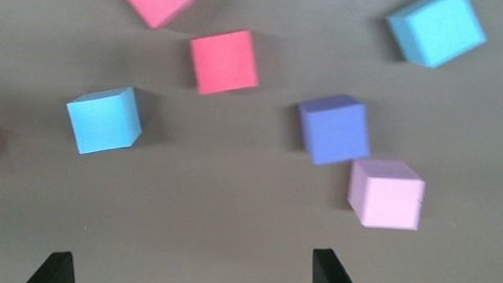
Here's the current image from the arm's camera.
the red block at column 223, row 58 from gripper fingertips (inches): 11
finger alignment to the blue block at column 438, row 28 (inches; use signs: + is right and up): 9, 4
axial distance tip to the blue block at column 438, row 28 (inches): 10
